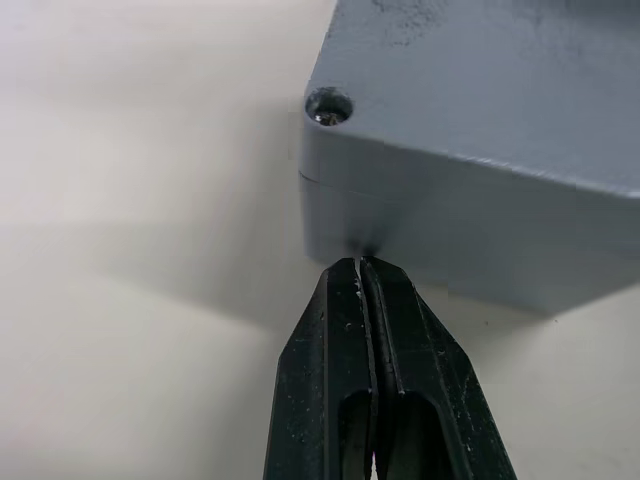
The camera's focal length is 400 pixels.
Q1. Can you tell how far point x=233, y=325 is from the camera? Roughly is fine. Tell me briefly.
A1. The estimated depth of point x=233, y=325 from the camera is 12 cm.

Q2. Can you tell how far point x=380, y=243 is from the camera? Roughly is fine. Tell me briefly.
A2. The estimated depth of point x=380, y=243 from the camera is 9 cm.

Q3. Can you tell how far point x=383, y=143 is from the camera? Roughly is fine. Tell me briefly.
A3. The estimated depth of point x=383, y=143 from the camera is 6 cm.

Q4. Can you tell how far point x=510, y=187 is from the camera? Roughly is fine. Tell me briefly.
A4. The estimated depth of point x=510, y=187 from the camera is 6 cm.

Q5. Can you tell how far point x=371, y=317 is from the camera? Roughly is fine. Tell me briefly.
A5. The estimated depth of point x=371, y=317 from the camera is 7 cm.

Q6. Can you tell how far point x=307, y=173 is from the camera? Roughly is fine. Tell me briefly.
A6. The estimated depth of point x=307, y=173 from the camera is 7 cm.

